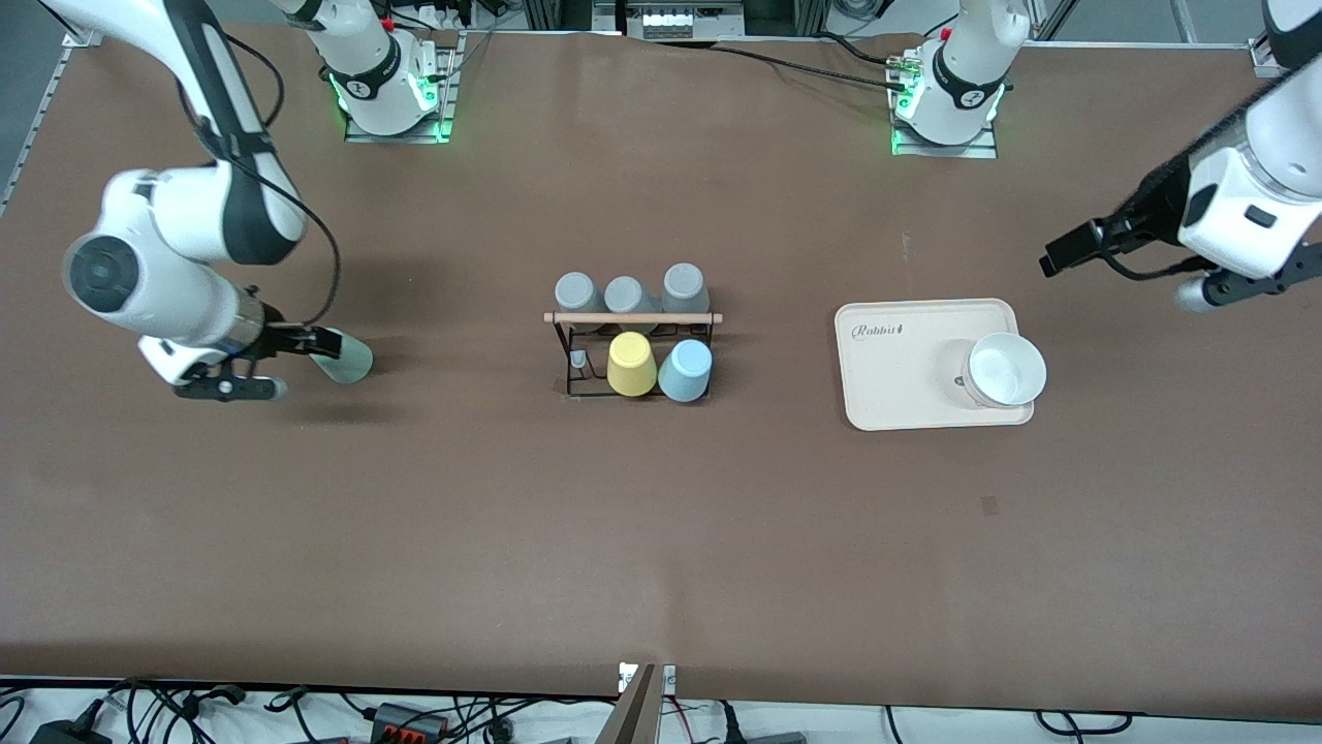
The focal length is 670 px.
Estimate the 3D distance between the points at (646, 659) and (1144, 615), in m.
0.74
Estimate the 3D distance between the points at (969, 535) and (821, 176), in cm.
66.9
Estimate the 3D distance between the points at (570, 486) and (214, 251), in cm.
57.1
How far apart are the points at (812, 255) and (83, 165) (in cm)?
135.9
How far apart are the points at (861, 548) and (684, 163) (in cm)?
73.2
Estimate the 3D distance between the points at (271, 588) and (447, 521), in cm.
27.2
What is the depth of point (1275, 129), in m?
0.44
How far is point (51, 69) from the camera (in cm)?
134.6
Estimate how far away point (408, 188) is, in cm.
123.6
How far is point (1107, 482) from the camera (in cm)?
106.1
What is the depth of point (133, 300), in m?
0.63
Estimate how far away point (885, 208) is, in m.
1.22
